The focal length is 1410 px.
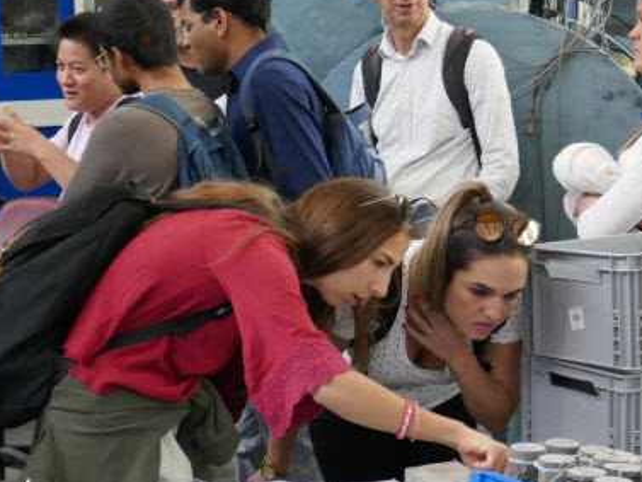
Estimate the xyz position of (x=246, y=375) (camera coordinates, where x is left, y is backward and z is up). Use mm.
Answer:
(111, -2089, -200)

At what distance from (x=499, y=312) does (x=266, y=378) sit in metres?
0.48

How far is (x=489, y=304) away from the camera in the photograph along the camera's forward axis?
2.35 metres

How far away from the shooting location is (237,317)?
2102 mm

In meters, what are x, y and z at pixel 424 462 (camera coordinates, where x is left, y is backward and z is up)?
(-0.20, -2.70, -0.42)

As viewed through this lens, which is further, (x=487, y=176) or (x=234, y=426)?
(x=487, y=176)

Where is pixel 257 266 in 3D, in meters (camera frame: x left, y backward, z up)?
(0.09, -2.10, -0.04)

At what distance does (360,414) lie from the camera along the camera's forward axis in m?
2.10

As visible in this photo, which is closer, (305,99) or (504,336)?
(504,336)

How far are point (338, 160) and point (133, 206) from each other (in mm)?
954

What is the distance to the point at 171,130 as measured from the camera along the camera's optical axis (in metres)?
2.85

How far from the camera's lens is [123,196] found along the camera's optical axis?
7.35 feet

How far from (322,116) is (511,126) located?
28.0 inches

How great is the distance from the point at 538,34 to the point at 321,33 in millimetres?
865

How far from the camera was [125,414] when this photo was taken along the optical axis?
219 centimetres

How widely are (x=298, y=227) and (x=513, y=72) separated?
2043 mm

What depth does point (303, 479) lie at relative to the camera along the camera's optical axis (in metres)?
2.95

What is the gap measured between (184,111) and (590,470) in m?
1.33

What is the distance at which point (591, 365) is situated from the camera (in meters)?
2.25

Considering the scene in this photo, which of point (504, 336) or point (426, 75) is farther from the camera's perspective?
point (426, 75)

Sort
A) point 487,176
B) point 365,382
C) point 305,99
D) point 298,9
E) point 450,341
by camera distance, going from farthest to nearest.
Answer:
point 298,9 → point 487,176 → point 305,99 → point 450,341 → point 365,382

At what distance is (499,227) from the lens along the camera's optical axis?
2.34 metres

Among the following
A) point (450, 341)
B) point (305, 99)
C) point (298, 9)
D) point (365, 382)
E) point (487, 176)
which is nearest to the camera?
point (365, 382)
